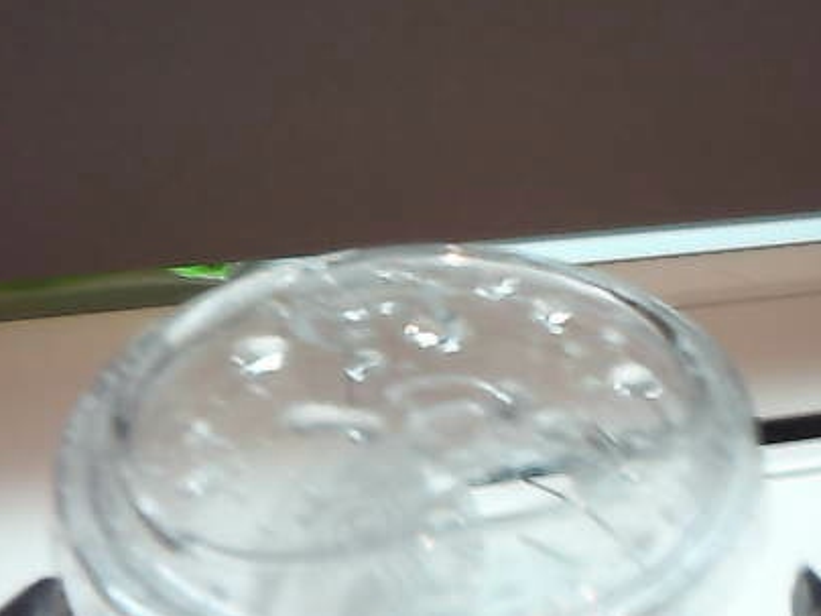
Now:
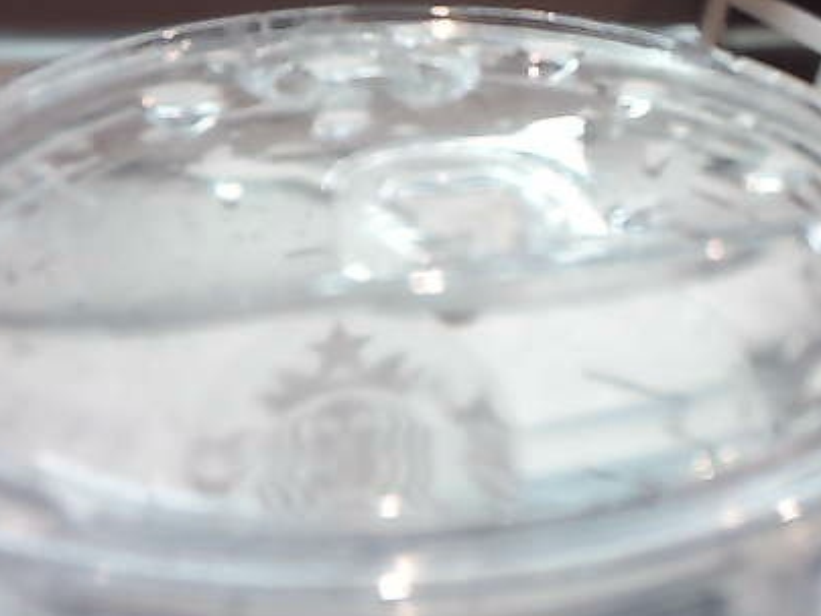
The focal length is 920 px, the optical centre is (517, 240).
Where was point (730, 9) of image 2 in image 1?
out of view
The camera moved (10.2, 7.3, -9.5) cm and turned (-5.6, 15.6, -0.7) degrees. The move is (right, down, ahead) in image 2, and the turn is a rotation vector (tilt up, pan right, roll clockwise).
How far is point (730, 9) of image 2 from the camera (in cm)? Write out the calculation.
Match in image 1: out of view, so can't triangulate
Depth by eye: about 61.3 cm
